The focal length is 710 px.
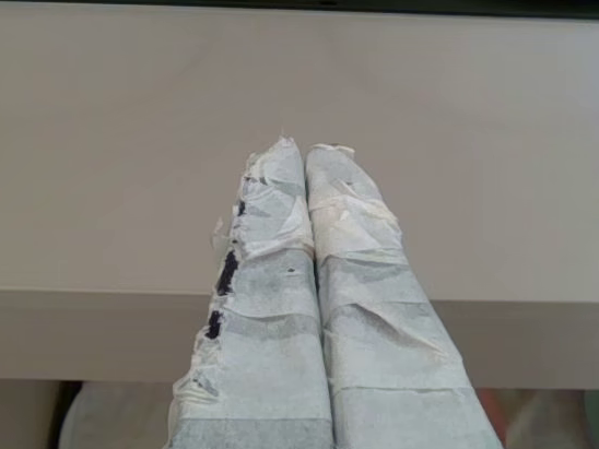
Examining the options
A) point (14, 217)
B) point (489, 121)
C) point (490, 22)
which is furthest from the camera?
point (490, 22)

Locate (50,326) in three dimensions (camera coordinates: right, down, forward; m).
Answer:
(-0.128, 0.052, 0.359)

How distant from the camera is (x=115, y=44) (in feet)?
1.623

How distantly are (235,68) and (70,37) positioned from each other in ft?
0.405

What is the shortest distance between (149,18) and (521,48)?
275mm

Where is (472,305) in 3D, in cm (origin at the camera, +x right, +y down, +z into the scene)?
(8.5, 4.0, 36.4)

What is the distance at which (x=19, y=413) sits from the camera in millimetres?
633

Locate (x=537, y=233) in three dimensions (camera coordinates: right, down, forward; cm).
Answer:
(12.9, 0.4, 40.2)

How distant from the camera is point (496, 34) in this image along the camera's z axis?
54.5 centimetres

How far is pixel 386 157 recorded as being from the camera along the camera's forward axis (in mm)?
436

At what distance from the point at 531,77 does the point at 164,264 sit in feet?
0.987

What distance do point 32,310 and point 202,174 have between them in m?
0.123

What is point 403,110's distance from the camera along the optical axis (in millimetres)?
470

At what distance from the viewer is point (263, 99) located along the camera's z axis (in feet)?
1.525

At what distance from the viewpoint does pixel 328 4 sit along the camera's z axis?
21.88 inches

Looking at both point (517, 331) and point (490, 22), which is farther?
point (490, 22)

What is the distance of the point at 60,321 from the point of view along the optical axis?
35.7 cm

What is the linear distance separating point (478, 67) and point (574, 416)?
18.58 inches

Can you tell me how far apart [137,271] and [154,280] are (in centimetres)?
1.1

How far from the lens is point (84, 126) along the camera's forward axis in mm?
431

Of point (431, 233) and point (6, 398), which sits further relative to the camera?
point (6, 398)

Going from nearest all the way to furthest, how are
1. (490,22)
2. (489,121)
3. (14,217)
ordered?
(14,217) < (489,121) < (490,22)
